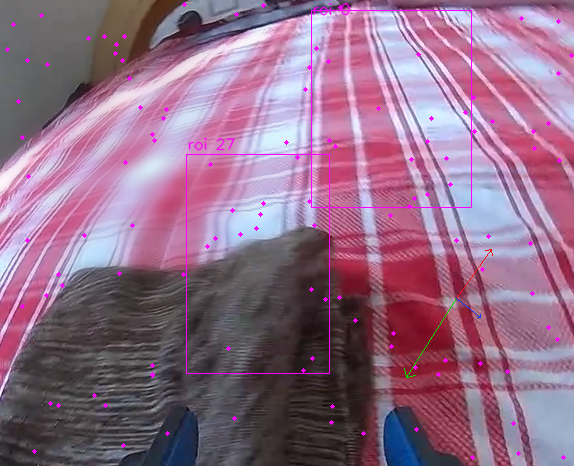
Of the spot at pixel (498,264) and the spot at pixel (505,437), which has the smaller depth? the spot at pixel (505,437)
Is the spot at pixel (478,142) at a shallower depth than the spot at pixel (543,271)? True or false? false
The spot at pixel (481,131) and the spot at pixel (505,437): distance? 28 cm
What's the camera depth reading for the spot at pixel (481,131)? 34 cm
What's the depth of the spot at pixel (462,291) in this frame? 21 cm
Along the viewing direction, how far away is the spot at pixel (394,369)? 18 cm
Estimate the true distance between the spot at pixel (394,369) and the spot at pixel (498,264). 9 cm
